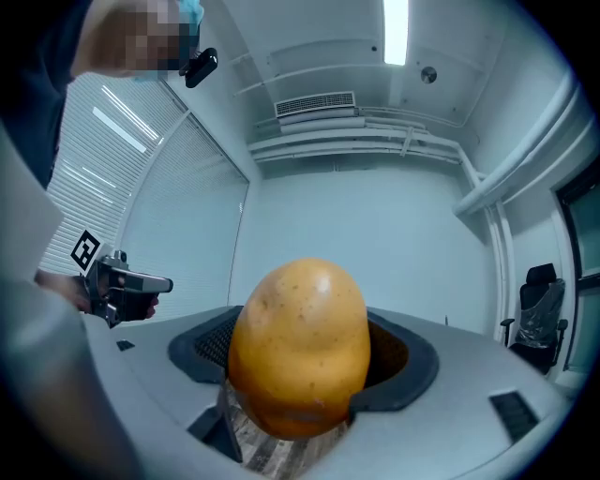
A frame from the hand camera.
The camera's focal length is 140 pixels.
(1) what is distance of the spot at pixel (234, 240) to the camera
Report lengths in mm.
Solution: The estimated depth of the spot at pixel (234, 240) from the camera is 1610 millimetres.
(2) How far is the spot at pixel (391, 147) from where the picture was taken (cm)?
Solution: From where the picture was taken, the spot at pixel (391, 147) is about 146.4 centimetres away.
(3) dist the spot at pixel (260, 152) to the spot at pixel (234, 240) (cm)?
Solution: The real-world distance between the spot at pixel (260, 152) and the spot at pixel (234, 240) is approximately 129.7 centimetres.
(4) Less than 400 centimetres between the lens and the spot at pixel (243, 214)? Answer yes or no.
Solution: yes
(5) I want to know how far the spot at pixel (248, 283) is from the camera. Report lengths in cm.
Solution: From the viewpoint of this photo, the spot at pixel (248, 283) is 172.0 centimetres away.
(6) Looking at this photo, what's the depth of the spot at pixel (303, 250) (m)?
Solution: The distance between the lens and the spot at pixel (303, 250) is 1.692 metres.
